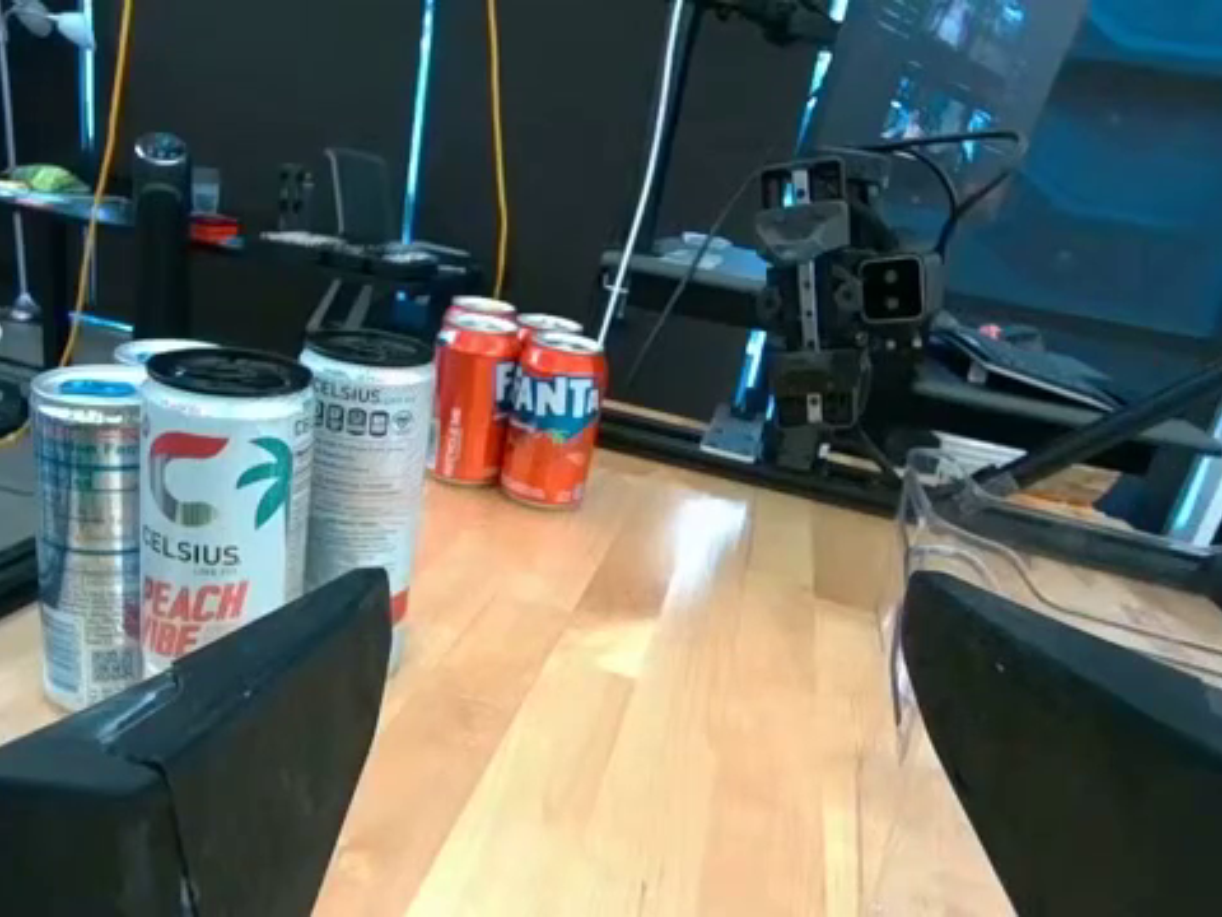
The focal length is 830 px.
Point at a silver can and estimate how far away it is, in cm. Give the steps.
Location: (227, 403)
Edges: (141, 511), (306, 511)
Span in the image = 306 - 141 = 165 px
True span ≈ 5.5 cm
Depth = focal length · true span / span in the image = 830 · 5.5 / 165 = 27.7 cm
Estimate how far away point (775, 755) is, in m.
0.390
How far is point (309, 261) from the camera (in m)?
2.561
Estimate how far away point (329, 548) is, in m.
0.361
